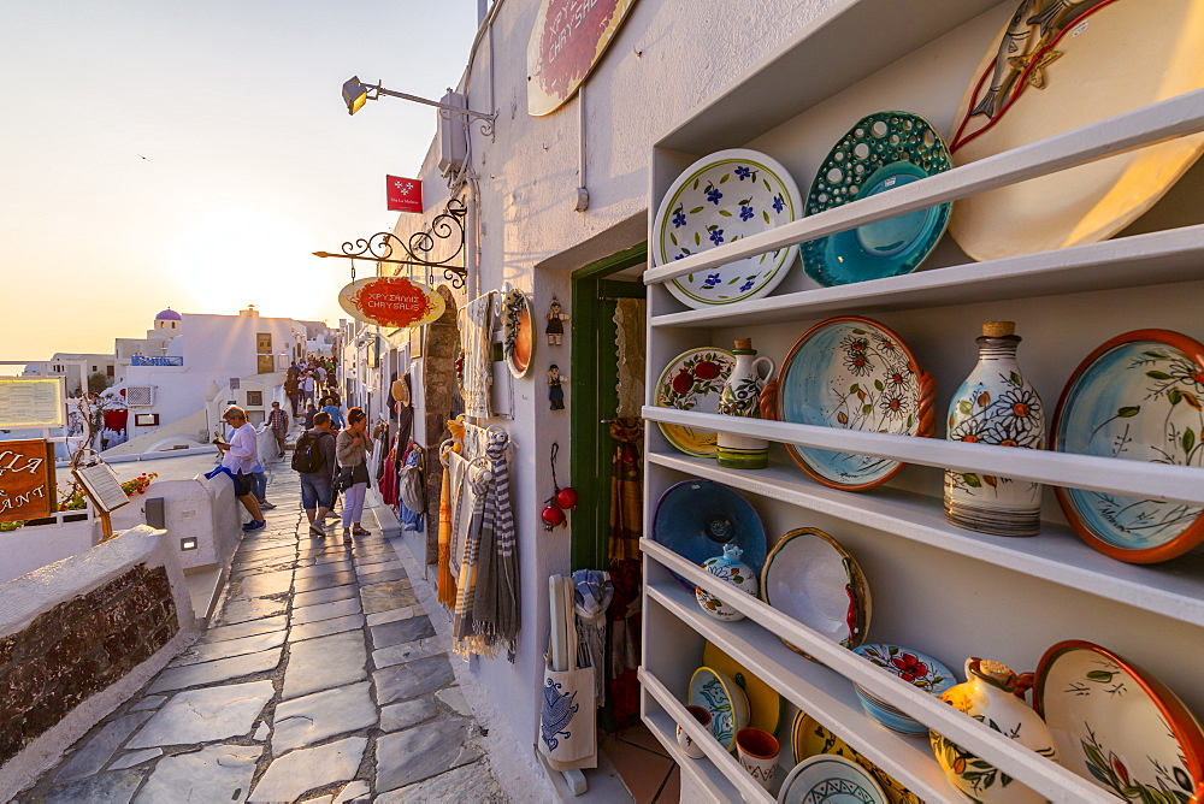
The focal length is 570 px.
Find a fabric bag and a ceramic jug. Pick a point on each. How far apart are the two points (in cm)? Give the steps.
Fabric bag: pixel (568, 699), depth: about 191.0 cm
Ceramic jug: pixel (1003, 425), depth: about 71.9 cm
Offset in the image plane: about 114.8 cm
Depth offset = 191.0 - 71.9 = 119.1 cm
Total distance = sqrt(offset in the image plane^2 + depth offset^2) = sqrt(114.8^2 + 119.1^2) = 165.4 cm
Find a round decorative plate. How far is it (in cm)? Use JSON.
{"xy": [851, 396], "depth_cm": 93.8}
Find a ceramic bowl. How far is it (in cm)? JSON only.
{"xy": [866, 177], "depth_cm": 90.9}
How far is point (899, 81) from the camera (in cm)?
90.0
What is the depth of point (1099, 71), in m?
0.705
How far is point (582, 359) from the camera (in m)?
2.026
